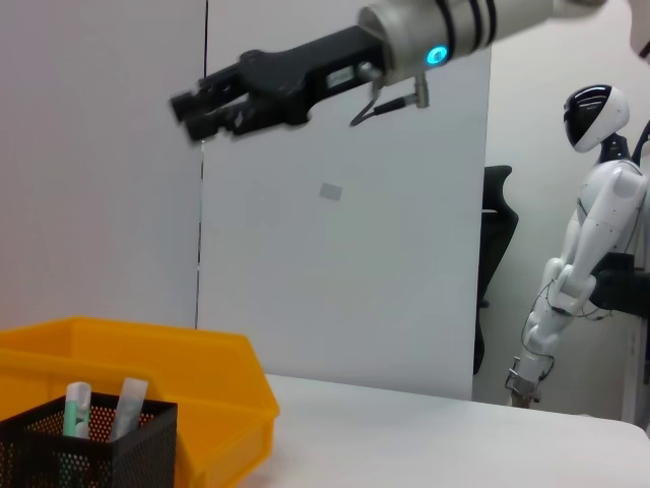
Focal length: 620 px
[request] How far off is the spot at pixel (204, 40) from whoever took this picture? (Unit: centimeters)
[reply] about 87.5cm
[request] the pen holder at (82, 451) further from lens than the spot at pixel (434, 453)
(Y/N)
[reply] N
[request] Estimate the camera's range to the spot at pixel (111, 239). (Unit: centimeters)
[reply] about 72.0cm
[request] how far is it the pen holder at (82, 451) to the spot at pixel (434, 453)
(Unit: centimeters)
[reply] about 38.1cm
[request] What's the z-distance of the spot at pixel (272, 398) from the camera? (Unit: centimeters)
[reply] about 52.0cm
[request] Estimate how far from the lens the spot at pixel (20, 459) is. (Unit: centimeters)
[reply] about 32.1cm
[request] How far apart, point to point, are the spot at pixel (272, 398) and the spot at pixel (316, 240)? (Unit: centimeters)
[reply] about 35.9cm
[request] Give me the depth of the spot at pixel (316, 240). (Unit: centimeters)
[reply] about 85.0cm
